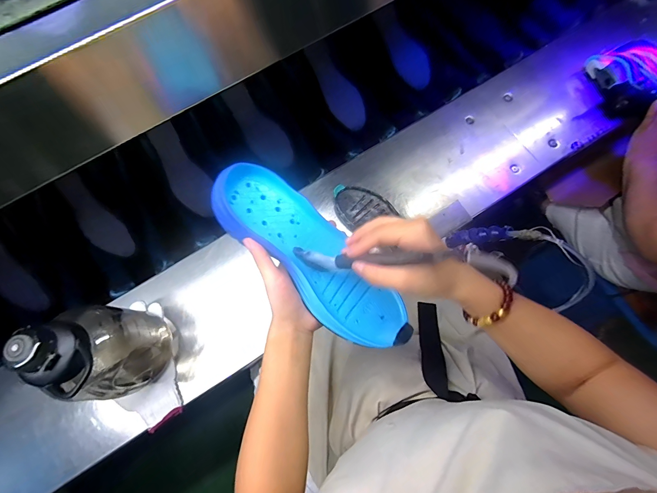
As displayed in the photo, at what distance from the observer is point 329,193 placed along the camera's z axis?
0.642 metres

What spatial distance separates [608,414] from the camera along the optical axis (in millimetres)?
276

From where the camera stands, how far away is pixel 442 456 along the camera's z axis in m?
0.227

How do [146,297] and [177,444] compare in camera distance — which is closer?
[146,297]

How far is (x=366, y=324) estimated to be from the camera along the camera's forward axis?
1.177ft

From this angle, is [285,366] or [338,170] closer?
[285,366]

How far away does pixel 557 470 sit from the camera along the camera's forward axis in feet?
0.590

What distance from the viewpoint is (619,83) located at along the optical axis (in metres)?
0.707

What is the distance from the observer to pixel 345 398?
448 mm

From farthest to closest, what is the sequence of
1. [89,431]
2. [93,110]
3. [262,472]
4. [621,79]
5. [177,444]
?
[177,444] → [621,79] → [93,110] → [89,431] → [262,472]

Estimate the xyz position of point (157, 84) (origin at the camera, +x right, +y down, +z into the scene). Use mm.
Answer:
(-262, -247, 486)

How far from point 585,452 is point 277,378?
0.253 m

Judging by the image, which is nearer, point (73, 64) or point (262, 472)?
point (262, 472)

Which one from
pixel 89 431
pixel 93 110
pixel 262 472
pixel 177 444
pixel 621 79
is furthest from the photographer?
pixel 177 444

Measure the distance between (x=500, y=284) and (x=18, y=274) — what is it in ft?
2.644

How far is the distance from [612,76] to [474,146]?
0.372 meters

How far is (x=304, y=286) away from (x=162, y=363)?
0.365 m

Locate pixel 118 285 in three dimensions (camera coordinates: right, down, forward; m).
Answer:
(-0.427, 0.080, 0.646)

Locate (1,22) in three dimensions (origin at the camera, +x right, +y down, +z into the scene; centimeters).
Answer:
(-25.1, -17.2, 24.4)

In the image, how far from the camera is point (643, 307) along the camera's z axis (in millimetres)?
1145

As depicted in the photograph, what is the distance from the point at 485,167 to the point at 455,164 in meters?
0.065

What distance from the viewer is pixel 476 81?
79.2 centimetres

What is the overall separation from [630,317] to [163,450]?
1544 millimetres
